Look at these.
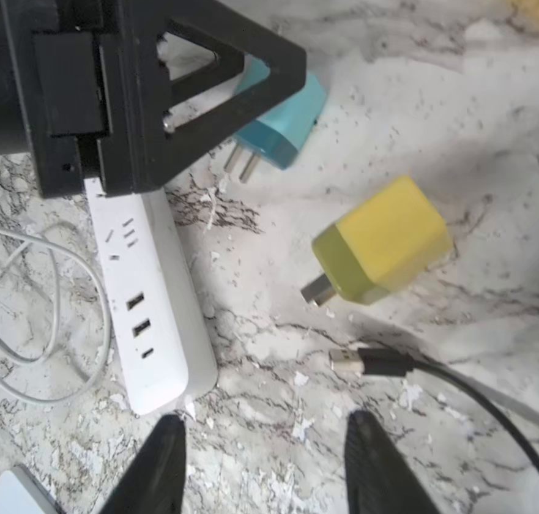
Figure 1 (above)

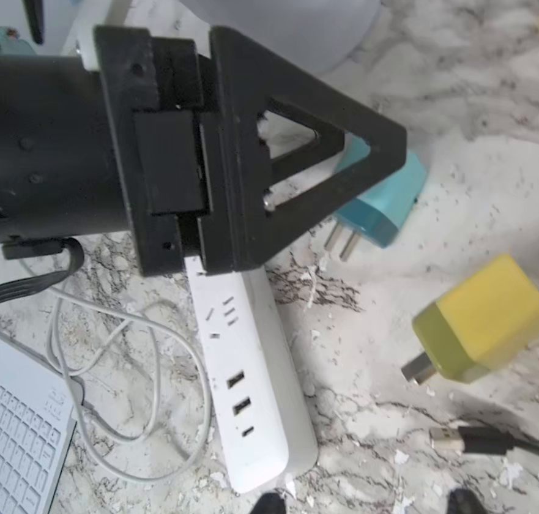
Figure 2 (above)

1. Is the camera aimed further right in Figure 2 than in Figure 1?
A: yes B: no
B
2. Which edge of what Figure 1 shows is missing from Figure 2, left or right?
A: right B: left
A
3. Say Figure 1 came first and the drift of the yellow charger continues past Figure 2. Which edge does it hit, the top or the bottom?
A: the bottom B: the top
A
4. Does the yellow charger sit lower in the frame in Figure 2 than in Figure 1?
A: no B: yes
B
